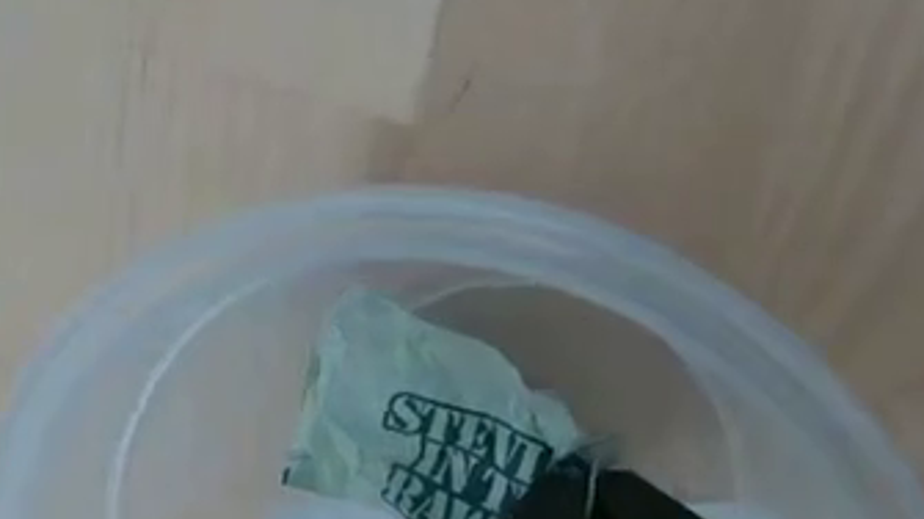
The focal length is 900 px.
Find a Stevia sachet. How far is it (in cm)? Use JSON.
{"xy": [409, 434], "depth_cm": 13.1}
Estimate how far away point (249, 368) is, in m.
0.146
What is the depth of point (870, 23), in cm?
11.1
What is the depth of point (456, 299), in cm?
13.4
